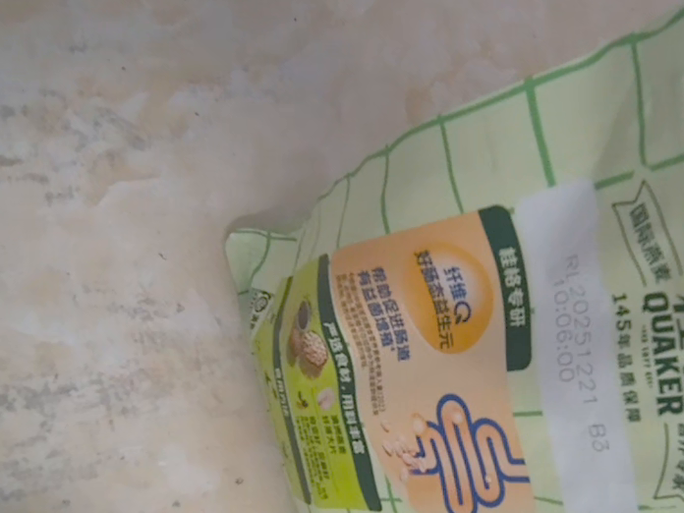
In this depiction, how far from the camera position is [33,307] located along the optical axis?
0.827 feet

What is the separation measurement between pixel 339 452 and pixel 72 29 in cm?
17.3

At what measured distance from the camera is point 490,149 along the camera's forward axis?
14.6cm

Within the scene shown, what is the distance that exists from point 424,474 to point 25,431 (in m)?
0.152

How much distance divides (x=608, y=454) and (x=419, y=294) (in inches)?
2.33

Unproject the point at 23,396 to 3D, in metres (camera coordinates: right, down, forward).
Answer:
(-0.110, 0.049, 0.246)

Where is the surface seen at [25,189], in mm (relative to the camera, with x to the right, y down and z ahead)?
(-107, -18, 258)

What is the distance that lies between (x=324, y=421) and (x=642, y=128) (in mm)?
125

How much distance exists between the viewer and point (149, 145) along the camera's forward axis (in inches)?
10.91

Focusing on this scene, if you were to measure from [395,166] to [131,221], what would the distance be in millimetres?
134

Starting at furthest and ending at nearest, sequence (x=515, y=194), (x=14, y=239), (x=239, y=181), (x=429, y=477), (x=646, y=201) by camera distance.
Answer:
(x=239, y=181) → (x=14, y=239) → (x=429, y=477) → (x=515, y=194) → (x=646, y=201)

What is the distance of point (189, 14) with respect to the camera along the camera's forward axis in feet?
0.954

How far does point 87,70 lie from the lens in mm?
272

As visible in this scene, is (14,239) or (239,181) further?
(239,181)

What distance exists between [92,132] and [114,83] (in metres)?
0.019

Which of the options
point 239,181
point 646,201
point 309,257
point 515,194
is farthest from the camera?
point 239,181

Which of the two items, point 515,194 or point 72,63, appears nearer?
point 515,194

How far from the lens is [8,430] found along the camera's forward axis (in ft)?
0.795

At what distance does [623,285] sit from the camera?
0.122 meters

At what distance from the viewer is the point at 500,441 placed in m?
0.148

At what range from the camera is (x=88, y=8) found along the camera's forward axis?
276mm

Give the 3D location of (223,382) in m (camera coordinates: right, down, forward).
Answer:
(-0.046, 0.050, 0.274)

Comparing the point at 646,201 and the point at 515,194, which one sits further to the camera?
the point at 515,194
